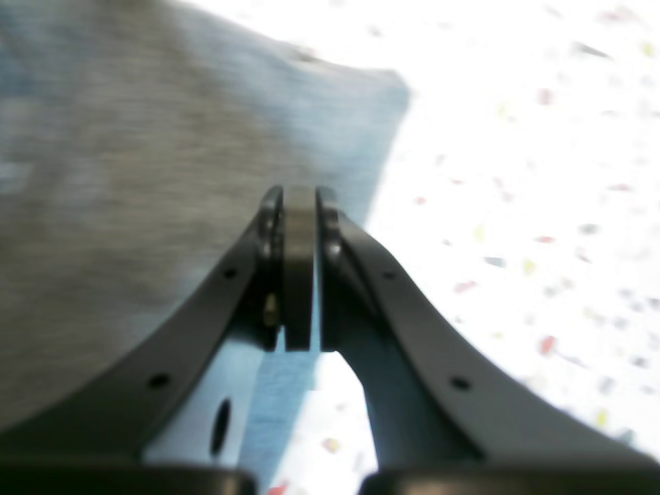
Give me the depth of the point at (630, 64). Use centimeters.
around 22.4 cm
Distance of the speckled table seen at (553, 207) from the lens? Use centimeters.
around 22.6 cm
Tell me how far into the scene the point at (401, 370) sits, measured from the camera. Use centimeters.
around 6.5 cm
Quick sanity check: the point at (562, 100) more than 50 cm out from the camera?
nope
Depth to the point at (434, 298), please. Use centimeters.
around 22.3 cm
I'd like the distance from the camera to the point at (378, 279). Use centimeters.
around 8.2 cm
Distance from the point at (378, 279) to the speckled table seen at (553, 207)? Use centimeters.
around 18.9 cm
